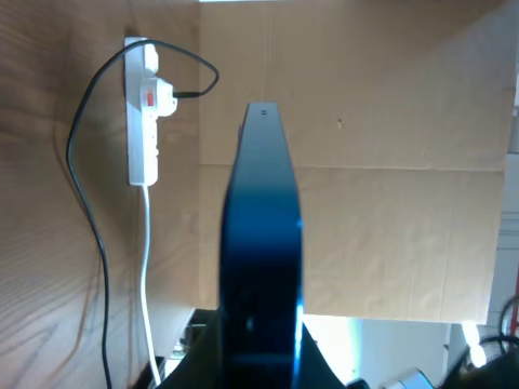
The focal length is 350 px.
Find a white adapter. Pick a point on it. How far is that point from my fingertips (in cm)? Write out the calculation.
Where the fingertips would meet: at (258, 318), depth ≈ 9.5 cm
White adapter: at (152, 103), depth ≈ 47.6 cm
Forward = object depth − fingertip depth = 47.6 − 9.5 = 38.1 cm
Right of the fingertips ≈ -14.7 cm
Down from the fingertips ≈ -15.8 cm
Straight-line distance = √(forward² + right² + down²) = √(38.1² + (-14.7)² + (-15.8)²) = 43.8 cm
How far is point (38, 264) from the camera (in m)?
0.323
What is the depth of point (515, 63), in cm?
82.6
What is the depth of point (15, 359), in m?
0.297
